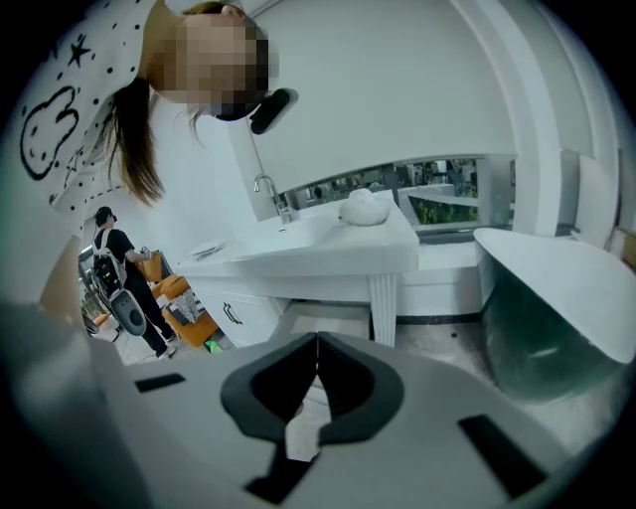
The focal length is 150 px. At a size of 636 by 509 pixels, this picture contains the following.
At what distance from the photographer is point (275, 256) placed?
277 millimetres

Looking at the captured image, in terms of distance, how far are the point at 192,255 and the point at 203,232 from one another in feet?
2.35

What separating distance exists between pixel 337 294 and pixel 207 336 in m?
1.27

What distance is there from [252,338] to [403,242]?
30.02 inches

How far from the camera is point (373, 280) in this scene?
26.3cm

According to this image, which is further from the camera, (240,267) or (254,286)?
(254,286)

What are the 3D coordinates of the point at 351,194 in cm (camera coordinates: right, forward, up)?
(9.8, 43.3, 19.5)

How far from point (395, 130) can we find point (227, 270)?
90.8cm

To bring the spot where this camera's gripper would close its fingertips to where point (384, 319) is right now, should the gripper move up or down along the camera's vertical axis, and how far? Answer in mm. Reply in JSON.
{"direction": "down", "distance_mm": 79}

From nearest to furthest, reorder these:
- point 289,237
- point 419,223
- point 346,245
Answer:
1. point 346,245
2. point 289,237
3. point 419,223

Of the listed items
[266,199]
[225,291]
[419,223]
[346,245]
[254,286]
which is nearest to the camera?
[346,245]

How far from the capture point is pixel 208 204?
1.00 meters

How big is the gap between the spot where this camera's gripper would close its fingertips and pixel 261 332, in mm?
579

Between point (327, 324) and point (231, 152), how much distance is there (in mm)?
1047

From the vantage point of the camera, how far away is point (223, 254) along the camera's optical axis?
700 mm

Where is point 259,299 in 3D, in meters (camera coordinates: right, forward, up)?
(-0.186, 0.449, -0.130)

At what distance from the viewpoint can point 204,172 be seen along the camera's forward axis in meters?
0.87

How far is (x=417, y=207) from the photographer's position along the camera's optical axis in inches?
49.69

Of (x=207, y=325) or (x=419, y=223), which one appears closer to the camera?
(x=207, y=325)

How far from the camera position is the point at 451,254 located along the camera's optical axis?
0.68 meters

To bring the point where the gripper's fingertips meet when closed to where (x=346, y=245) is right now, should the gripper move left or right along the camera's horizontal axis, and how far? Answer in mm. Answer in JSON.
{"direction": "right", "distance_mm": 47}

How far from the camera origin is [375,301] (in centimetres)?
28.3

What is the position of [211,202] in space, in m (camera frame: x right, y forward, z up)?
(-0.826, 0.976, 0.431)

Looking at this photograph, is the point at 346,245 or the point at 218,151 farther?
the point at 218,151

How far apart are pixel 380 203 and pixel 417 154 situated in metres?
0.52

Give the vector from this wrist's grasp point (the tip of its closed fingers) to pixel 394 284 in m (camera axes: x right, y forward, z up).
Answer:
(0.141, 0.146, 0.006)

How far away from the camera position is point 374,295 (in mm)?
277
